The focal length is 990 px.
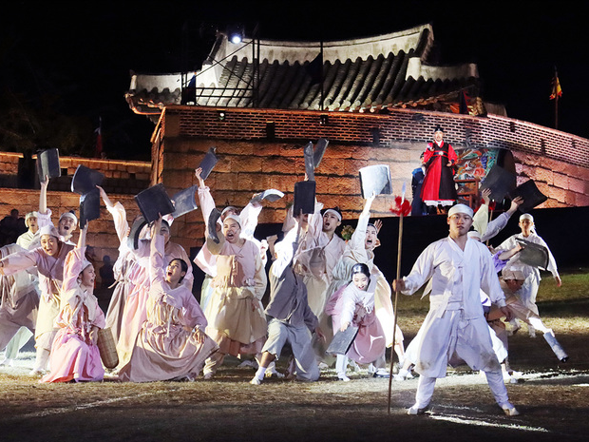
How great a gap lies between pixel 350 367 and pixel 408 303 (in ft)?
15.4

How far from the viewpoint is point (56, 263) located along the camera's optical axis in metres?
9.83

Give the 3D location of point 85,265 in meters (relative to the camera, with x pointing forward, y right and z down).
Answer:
(9.41, -1.99, 0.43)

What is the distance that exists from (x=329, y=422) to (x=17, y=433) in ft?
6.66

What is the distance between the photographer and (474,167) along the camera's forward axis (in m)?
21.0

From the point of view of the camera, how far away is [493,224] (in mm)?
9799

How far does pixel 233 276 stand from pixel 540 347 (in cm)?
388

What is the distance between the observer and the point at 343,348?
30.5 ft

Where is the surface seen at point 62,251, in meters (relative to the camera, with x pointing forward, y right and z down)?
(9.93, -2.34, 0.31)

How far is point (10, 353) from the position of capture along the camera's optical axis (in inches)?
428

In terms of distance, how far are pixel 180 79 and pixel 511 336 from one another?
40.9ft

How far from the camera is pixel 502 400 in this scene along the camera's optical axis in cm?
710

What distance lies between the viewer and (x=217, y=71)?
23.5m

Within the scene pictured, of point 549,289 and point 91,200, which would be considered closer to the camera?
point 91,200

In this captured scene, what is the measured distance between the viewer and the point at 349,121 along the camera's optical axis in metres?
21.4

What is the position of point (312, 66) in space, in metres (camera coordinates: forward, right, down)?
(22.58, 0.40, -3.54)

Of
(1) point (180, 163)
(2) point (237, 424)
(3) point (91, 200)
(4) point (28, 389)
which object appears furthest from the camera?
(1) point (180, 163)

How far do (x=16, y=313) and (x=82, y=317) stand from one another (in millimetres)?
1612

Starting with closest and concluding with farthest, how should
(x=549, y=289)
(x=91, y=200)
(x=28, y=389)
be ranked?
(x=28, y=389)
(x=91, y=200)
(x=549, y=289)

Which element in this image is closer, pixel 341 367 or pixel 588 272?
pixel 341 367

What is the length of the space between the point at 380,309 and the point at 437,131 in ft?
21.9

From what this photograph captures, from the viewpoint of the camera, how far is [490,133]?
21947 mm

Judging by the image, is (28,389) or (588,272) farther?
(588,272)
